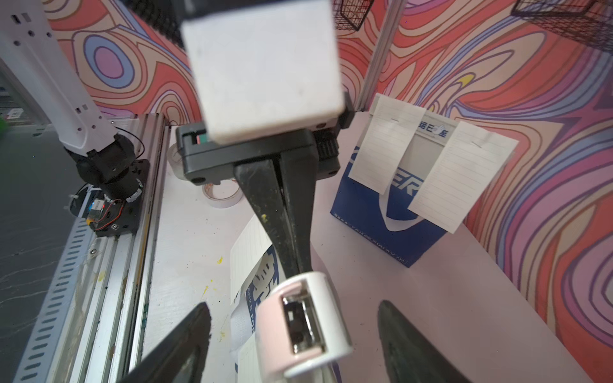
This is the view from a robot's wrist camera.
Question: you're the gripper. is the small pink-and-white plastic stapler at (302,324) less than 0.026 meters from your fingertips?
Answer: yes

